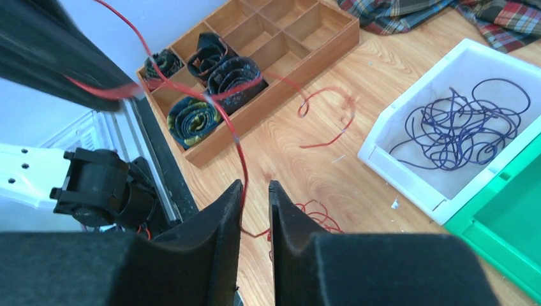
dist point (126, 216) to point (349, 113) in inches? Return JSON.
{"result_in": 14.0}
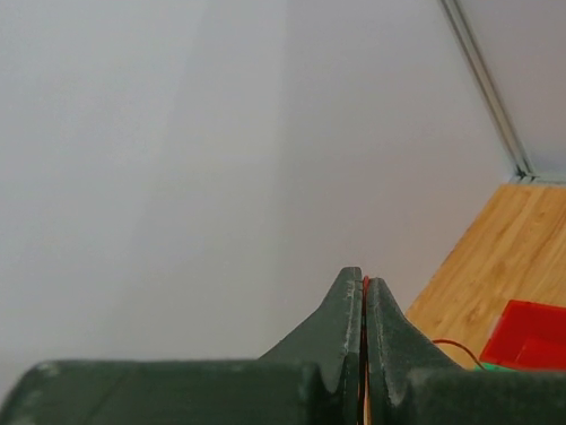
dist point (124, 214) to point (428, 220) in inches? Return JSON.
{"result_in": 23.1}
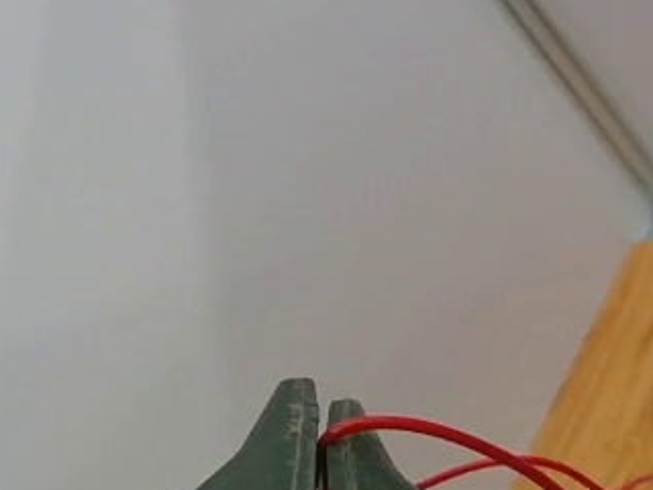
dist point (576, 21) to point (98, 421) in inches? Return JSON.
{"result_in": 26.5}
